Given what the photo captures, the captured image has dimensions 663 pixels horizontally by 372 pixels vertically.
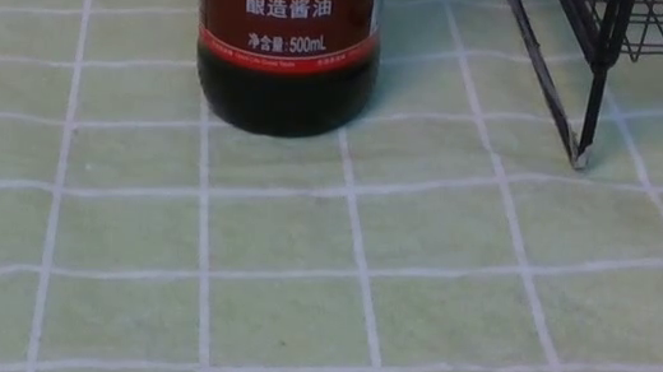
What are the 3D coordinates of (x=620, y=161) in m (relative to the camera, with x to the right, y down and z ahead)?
(0.096, -0.008, 0.406)

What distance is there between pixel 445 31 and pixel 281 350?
0.18 metres

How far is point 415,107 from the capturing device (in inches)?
16.75

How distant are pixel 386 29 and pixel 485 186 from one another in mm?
101

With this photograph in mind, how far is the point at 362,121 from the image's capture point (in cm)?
41.7

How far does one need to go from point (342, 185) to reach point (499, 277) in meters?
0.06

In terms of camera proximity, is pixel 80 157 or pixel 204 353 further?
pixel 80 157

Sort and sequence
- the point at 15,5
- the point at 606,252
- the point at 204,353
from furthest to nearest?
the point at 15,5 → the point at 606,252 → the point at 204,353

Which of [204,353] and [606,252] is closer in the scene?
[204,353]

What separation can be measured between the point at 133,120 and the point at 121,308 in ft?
0.32

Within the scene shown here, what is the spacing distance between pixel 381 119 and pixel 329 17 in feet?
0.17

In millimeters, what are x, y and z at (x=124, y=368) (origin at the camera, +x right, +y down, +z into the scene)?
(-58, 52, 318)

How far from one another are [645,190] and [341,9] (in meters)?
0.12

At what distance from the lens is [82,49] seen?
445 millimetres

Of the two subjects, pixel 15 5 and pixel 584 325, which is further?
pixel 15 5

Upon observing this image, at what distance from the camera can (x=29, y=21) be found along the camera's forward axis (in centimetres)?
45.9

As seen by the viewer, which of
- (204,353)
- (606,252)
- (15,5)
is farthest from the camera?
(15,5)

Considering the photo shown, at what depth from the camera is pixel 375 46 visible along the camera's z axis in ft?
1.34

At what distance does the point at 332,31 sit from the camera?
38.4cm

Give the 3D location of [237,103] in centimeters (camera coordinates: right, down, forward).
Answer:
(-3.3, -2.9, 40.3)

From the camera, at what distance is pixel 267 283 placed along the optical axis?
350 mm

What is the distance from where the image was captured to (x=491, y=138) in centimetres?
41.3

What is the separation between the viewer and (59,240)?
0.36 meters
